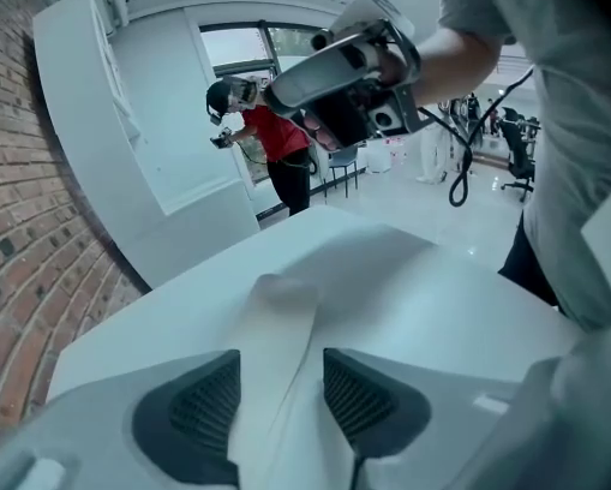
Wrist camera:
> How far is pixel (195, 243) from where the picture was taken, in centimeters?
~71.1 cm
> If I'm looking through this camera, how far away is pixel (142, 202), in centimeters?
~52.9 cm
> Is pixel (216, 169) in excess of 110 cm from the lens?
yes
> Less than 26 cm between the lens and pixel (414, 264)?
yes
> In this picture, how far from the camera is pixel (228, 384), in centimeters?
~7.3 cm
